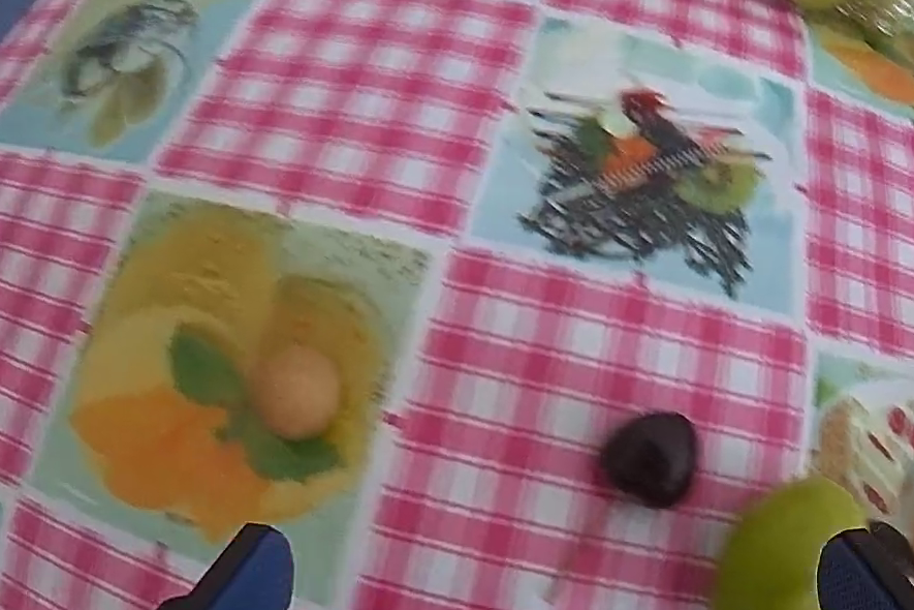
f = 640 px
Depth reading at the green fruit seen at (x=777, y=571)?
Approximately 14.5 centimetres.
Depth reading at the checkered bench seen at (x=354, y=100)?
Approximately 21.7 centimetres.
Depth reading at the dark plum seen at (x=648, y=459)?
Approximately 16.4 centimetres.
